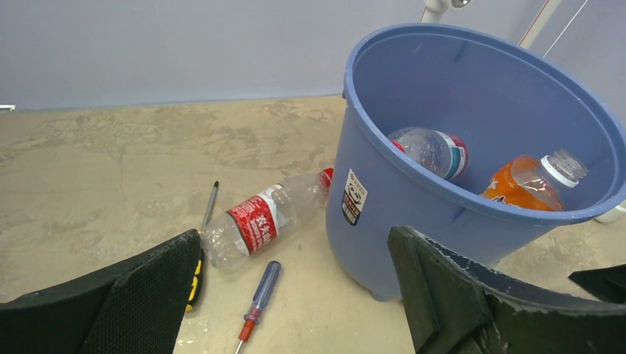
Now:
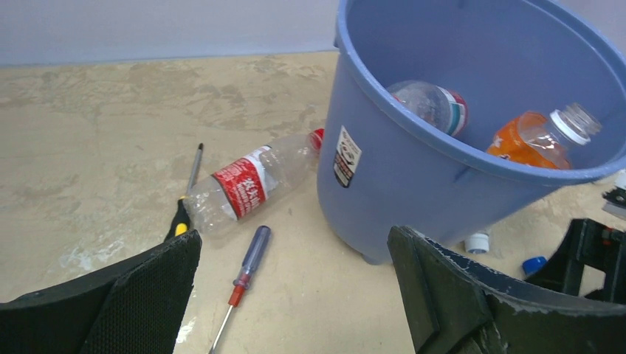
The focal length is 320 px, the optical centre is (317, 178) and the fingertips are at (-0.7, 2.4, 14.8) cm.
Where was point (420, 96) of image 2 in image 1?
[421, 141]
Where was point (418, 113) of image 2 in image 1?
[419, 158]
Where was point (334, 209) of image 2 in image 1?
[342, 245]
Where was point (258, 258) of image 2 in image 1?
[268, 293]
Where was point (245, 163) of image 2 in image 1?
[258, 200]
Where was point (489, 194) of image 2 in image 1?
[486, 233]
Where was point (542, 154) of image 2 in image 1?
[535, 196]
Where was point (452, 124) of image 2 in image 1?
[452, 166]
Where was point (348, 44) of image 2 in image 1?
[354, 98]
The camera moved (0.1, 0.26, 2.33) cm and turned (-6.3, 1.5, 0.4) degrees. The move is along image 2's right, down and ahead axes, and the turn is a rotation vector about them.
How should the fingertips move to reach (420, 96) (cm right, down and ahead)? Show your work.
In image 1: (421, 141)
Lens distortion: small
Without the rotation = (421, 141) rotated by (6.3, -1.5, -0.4) degrees = (413, 104)
Disparity in y = 104 − 96 = 8 px, too small to triangulate
Estimated depth ≈ 31.1 cm
Right of the camera = (x − centre x) × depth ÷ focal length = (420 − 317) × 31.1 ÷ 320 = 10.0 cm
Down from the camera = (y − centre y) × depth ÷ focal length = (96 − 178) × 31.1 ÷ 320 = -8.0 cm
Offset = (right, down, depth) − fingertips = (10.0, -8.0, 31.1) − (-0.7, 2.4, 14.8) = (10.7, -10.4, 16.3) cm
Between the fingers? no
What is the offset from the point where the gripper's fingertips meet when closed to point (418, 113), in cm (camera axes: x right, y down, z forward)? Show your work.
In image 1: (419, 158)
Lens distortion: small
Without the rotation = (419, 158) rotated by (6.3, -1.5, -0.4) degrees = (411, 122)
Disparity in y = 122 − 113 = 9 px, too small to triangulate
Estimated depth ≈ 30.2 cm
Right of the camera = (x − centre x) × depth ÷ focal length = (418 − 317) × 30.2 ÷ 320 = 9.5 cm
Down from the camera = (y − centre y) × depth ÷ focal length = (113 − 178) × 30.2 ÷ 320 = -6.1 cm
Offset = (right, down, depth) − fingertips = (9.5, -6.1, 30.2) − (-0.7, 2.4, 14.8) = (10.2, -8.5, 15.4) cm
Between the fingers? no
